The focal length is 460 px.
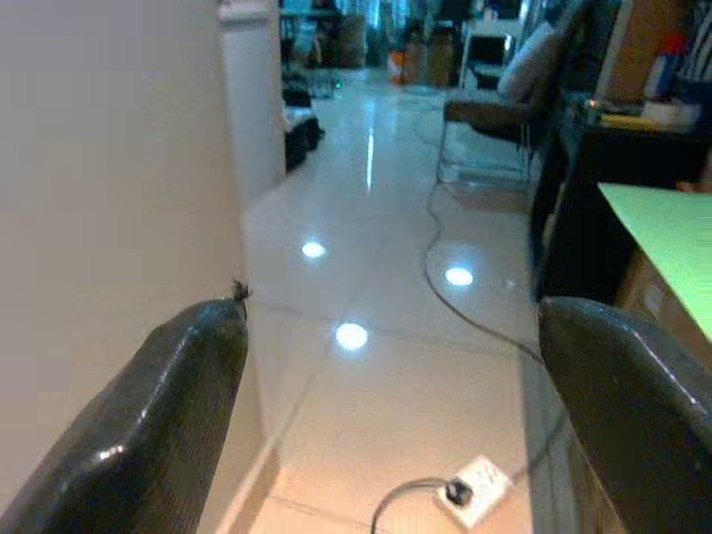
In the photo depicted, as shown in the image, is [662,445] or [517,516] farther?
[517,516]

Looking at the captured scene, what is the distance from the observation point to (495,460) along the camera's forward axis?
91.0cm

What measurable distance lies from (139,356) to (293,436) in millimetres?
931

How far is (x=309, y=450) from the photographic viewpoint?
0.913 m

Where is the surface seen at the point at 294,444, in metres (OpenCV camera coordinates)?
(-0.135, 0.357, 0.921)

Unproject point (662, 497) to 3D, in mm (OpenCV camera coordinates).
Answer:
(43, 33, 64)

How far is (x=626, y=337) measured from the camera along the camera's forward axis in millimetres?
73

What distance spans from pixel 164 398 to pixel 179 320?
0.020m

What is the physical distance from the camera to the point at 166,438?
0.062 meters

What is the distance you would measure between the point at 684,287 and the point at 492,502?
1.808 feet

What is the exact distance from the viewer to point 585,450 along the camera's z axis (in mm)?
84

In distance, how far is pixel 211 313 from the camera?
8.5 cm

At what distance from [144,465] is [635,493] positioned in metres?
0.073

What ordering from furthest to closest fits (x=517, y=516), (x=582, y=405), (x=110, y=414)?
1. (x=517, y=516)
2. (x=582, y=405)
3. (x=110, y=414)

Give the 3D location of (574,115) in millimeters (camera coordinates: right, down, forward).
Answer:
(586, -424, 1224)

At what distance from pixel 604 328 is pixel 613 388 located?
0.40 inches

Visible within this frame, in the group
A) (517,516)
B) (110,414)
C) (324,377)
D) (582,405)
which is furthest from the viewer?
(324,377)

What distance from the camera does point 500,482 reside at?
33.62 inches

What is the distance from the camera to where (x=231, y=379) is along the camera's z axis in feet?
0.293

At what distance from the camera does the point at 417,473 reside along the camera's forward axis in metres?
0.881

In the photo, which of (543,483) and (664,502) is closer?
(664,502)

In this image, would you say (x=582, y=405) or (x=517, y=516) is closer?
(x=582, y=405)
